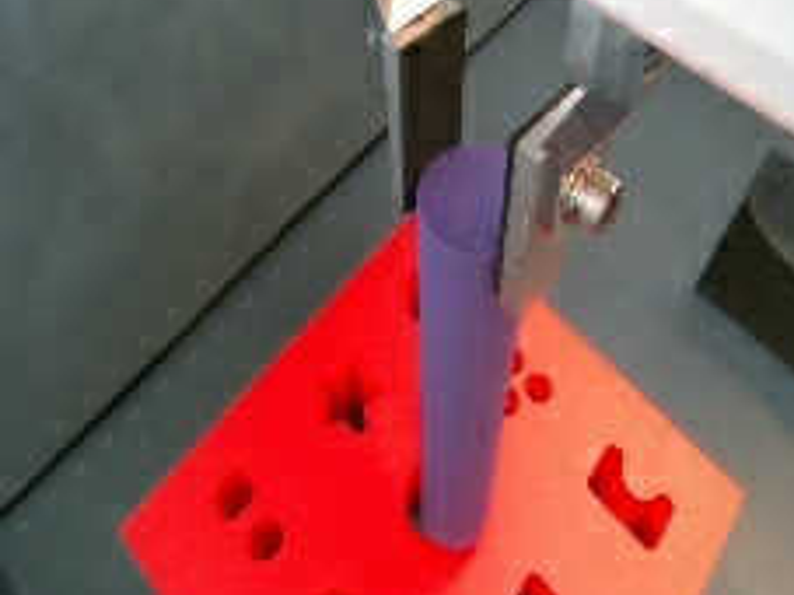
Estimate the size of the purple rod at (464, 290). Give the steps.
True size ≈ 15.3 cm
Endpoints: (463, 148), (468, 544)
Size in pixels = √((468 - 463)² + (544 - 148)²) = 396 px
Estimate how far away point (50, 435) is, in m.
0.322
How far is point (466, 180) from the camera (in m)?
0.159
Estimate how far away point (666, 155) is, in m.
0.458
